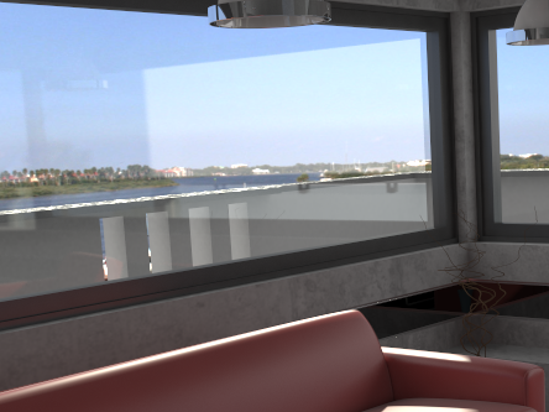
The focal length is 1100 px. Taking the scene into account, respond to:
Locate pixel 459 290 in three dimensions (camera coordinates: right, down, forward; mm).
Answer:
(1213, 549, 7119)

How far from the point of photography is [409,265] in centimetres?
672

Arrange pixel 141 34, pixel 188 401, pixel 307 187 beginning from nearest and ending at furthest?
pixel 188 401 → pixel 141 34 → pixel 307 187

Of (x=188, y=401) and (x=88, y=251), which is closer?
(x=188, y=401)

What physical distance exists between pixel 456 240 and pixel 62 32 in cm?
319

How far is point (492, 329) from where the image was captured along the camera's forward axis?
23.3 ft

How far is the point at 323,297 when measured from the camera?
20.1ft

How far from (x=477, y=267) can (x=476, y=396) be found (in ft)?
7.93

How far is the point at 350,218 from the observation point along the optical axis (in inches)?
257

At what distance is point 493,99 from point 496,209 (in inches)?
28.4

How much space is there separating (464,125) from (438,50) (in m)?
0.51

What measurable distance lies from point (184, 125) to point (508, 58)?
2523mm

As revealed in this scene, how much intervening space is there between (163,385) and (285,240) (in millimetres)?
2017

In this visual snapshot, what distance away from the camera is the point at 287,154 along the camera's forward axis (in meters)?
6.14

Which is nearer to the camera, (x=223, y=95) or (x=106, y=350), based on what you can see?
(x=106, y=350)

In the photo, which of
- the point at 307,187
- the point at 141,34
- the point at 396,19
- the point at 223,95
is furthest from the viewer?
the point at 396,19

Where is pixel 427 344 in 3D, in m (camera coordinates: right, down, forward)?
(0.97, 0.87, 6.86)

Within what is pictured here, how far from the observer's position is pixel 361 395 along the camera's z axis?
496cm

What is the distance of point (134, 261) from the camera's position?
17.6 ft

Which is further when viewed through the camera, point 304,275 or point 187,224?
point 304,275

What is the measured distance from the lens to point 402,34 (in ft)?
22.6

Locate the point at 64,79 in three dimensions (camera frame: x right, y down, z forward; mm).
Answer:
(-930, -557, 5085)

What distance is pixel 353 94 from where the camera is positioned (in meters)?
6.55
